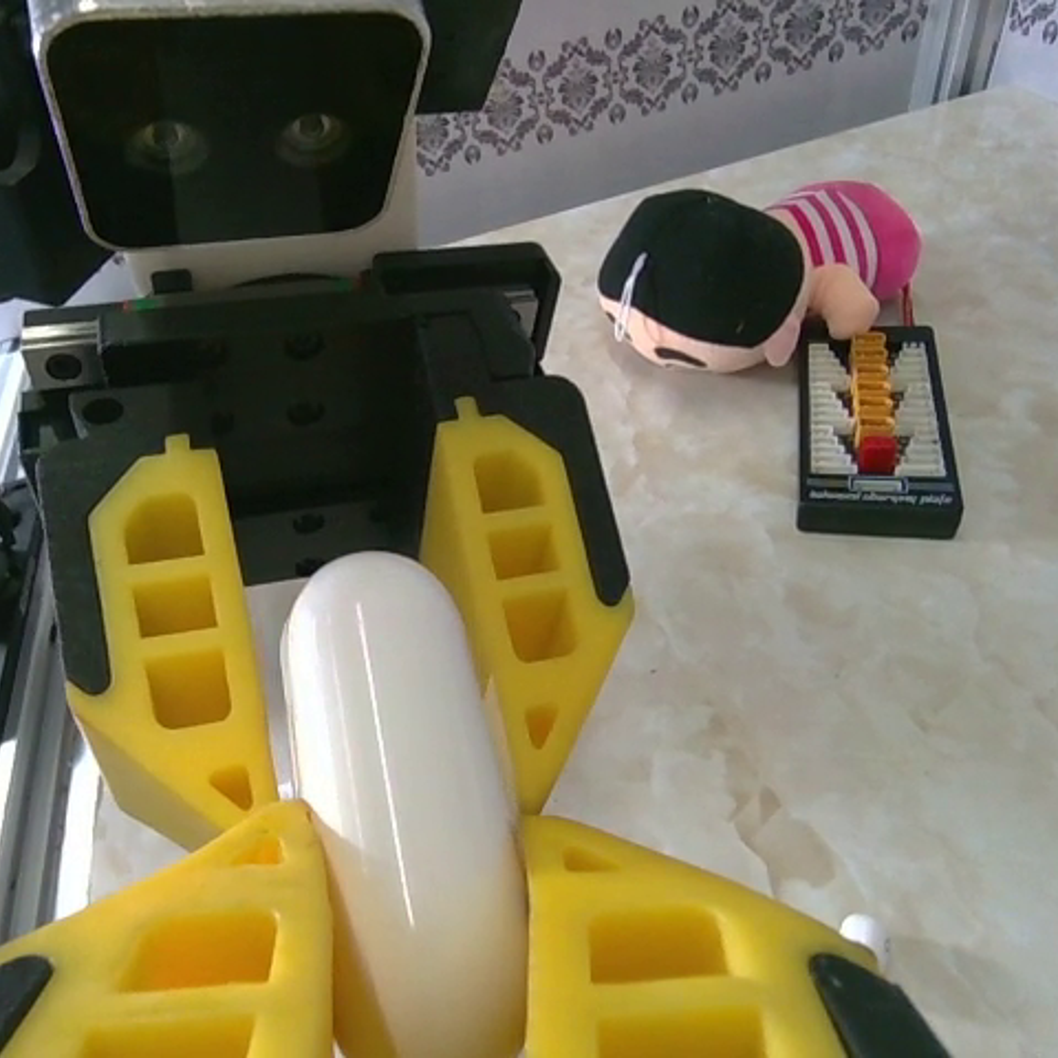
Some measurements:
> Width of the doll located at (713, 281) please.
Approx. 0.079 metres
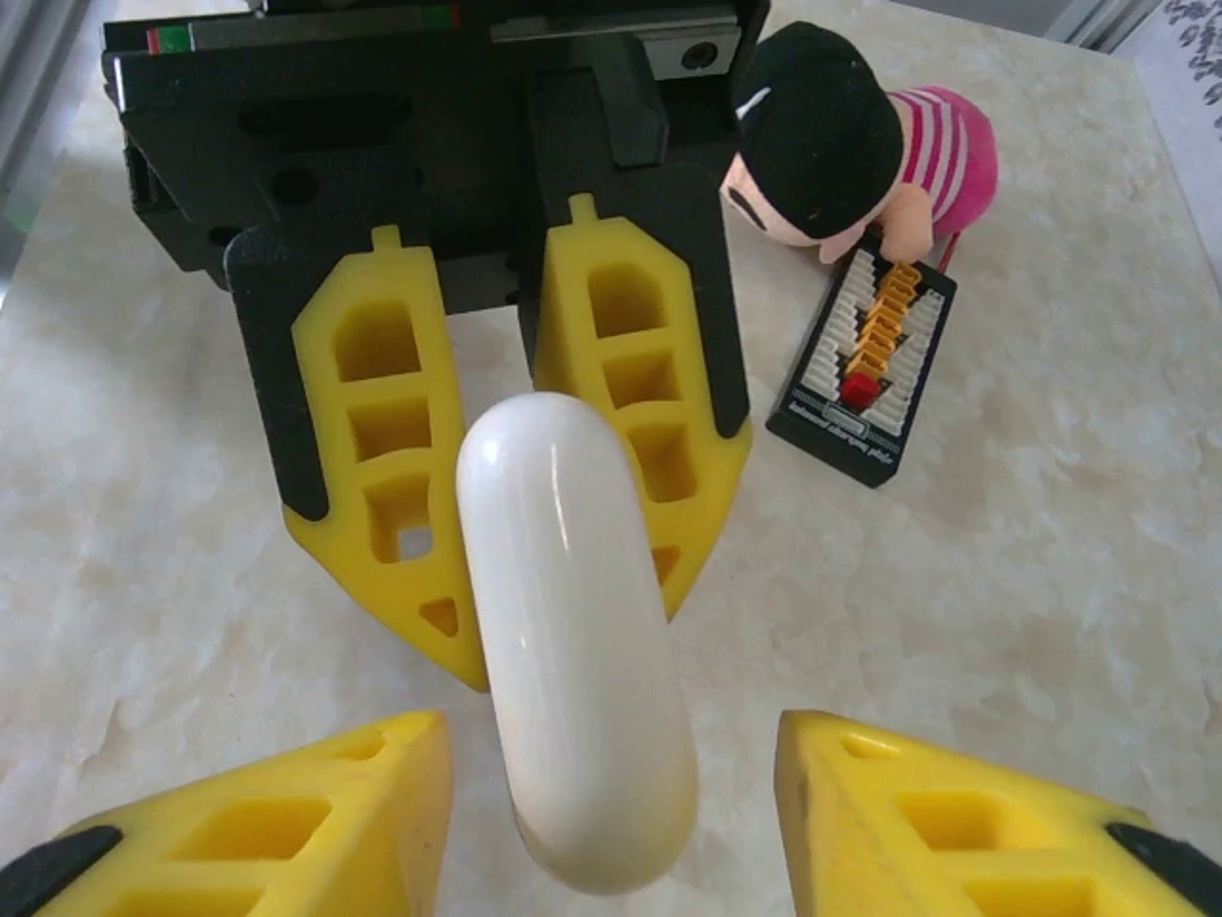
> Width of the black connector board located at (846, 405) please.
Approx. 0.068 metres
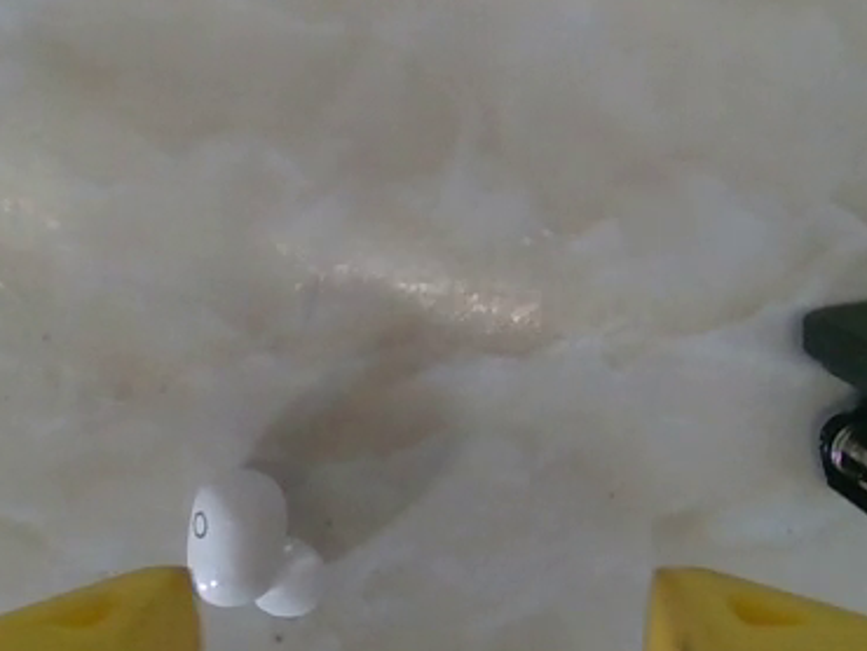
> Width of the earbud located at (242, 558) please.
Approx. 0.018 metres
